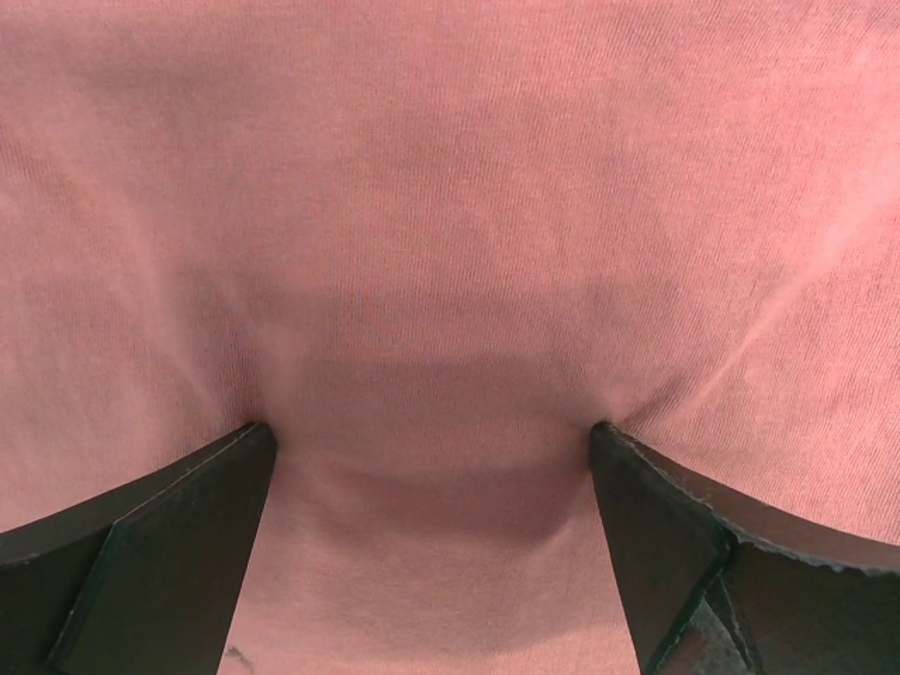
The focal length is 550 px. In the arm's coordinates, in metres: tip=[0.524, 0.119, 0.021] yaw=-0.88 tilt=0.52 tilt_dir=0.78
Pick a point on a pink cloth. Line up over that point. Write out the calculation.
Pink cloth: at (426, 235)
Going straight down, the gripper lands at: (428, 432)
Error right in the picture ≈ 0.001 m
Error up in the picture ≈ 0.053 m
Picture right, in the arm's axes = (cos(yaw), sin(yaw)) = (cos(-0.88), sin(-0.88)) = (0.637, -0.771)
Picture up, in the arm's axes = (-sin(yaw), cos(yaw)) = (0.771, 0.637)
Move = error right × picture right + error up × picture up = 0.001 × (0.637, -0.771) + 0.053 × (0.771, 0.637) = (0.041, 0.033) m
Target = tip + move = (0.524, 0.119) + (0.041, 0.033) = (0.565, 0.152) m
Length of the move = √(0.041² + 0.033²) = 0.053 m
Lined up before moving (within 0.02 m)? 0.053 ≥ 0.02, so no
